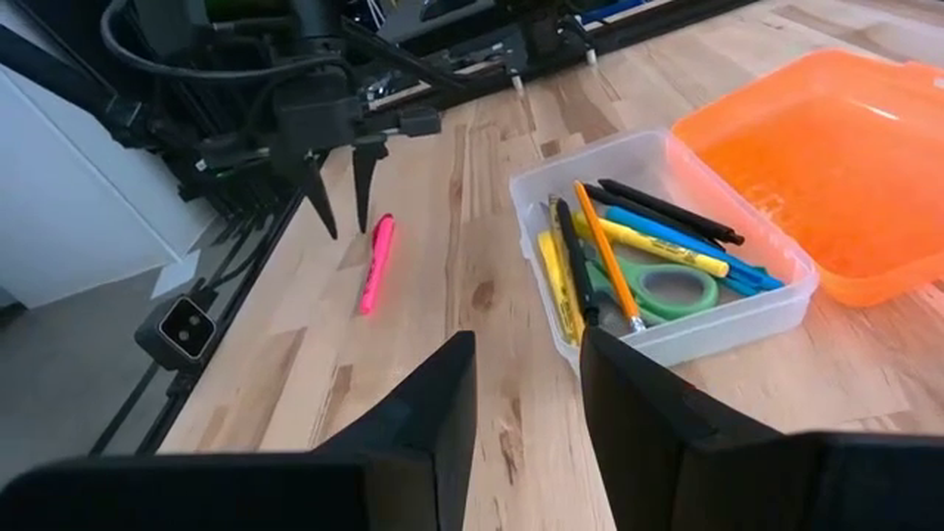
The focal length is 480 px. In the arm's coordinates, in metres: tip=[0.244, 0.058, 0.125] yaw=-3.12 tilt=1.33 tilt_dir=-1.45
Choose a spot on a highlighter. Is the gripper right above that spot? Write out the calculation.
Highlighter: at (375, 264)
Where the gripper would land: below the image
Error right in the image ~ -0.160 m
Error up in the image ~ 0.268 m
Image right, in the arm's axes = (cos(yaw), sin(yaw)) = (cos(-3.12), sin(-3.12)) = (-1.000, -0.022)
Image up, in the arm's axes = (-sin(yaw), cos(yaw)) = (0.022, -1.000)
Move = error right * image right + error up * image up = -0.160 * (-1.000, -0.022) + 0.268 * (0.022, -1.000) = (0.166, -0.264) m
New position = tip + move = (0.244, 0.058) + (0.166, -0.264) = (0.410, -0.206) m
Length of the move = sqrt(0.166**2 + (-0.264)**2) = 0.312 m
Lined up (within 0.02 m)? 0.312 >= 0.02, so no
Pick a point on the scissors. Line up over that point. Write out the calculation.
Scissors: at (658, 288)
Where the gripper would land: below the image
Error right in the image ~ 0.053 m
Error up in the image ~ 0.148 m
Image right, in the arm's axes = (cos(yaw), sin(yaw)) = (cos(-3.12), sin(-3.12)) = (-1.000, -0.022)
Image up, in the arm's axes = (-sin(yaw), cos(yaw)) = (0.022, -1.000)
Move = error right * image right + error up * image up = 0.053 * (-1.000, -0.022) + 0.148 * (0.022, -1.000) = (-0.050, -0.149) m
New position = tip + move = (0.244, 0.058) + (-0.050, -0.149) = (0.194, -0.091) m
Length of the move = sqrt((-0.050)**2 + (-0.149)**2) = 0.157 m
Lined up already (within 0.02 m)? 0.157 >= 0.02, so no
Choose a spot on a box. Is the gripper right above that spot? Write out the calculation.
Box: at (660, 242)
Where the gripper would land: below the image
Error right in the image ~ 0.065 m
Error up in the image ~ 0.180 m
Image right, in the arm's axes = (cos(yaw), sin(yaw)) = (cos(-3.12), sin(-3.12)) = (-1.000, -0.022)
Image up, in the arm's axes = (-sin(yaw), cos(yaw)) = (0.022, -1.000)
Move = error right * image right + error up * image up = 0.065 * (-1.000, -0.022) + 0.180 * (0.022, -1.000) = (-0.061, -0.181) m
New position = tip + move = (0.244, 0.058) + (-0.061, -0.181) = (0.183, -0.123) m
Length of the move = sqrt((-0.061)**2 + (-0.181)**2) = 0.191 m
Lined up (within 0.02 m)? 0.191 >= 0.02, so no
